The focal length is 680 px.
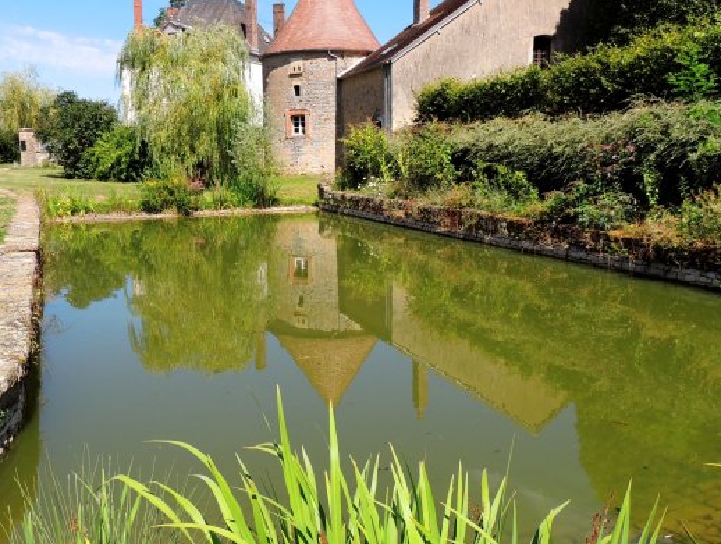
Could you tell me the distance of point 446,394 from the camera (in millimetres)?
5668

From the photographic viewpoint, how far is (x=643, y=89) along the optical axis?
1559 cm

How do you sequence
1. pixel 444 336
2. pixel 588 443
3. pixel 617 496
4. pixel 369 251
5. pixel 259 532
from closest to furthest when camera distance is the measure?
pixel 259 532 → pixel 617 496 → pixel 588 443 → pixel 444 336 → pixel 369 251

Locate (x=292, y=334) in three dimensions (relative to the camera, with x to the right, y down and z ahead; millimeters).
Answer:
(-777, 718, 7775)

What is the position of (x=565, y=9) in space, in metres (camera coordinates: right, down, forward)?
(7.37, -9.46, 24.46)

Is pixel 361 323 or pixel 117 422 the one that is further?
pixel 361 323

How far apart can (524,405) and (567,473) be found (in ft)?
4.05

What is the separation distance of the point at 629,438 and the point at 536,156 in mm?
10204

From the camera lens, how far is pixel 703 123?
10878mm

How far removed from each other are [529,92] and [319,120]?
11783 millimetres

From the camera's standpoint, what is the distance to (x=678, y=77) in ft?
44.6

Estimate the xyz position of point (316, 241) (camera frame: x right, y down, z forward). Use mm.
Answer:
(-973, -679, 14958)

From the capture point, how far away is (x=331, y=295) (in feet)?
32.3

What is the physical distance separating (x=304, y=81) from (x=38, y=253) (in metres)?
20.4

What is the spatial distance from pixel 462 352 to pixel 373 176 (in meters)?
14.2

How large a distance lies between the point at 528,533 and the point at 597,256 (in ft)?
27.4

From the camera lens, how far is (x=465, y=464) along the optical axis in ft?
14.2

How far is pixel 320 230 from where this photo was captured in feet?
55.3

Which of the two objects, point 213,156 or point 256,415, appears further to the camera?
point 213,156

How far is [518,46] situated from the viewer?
2418 cm

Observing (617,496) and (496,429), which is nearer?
(617,496)

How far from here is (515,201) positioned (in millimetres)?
14293

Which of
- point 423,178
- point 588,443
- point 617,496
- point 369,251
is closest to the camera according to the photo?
point 617,496
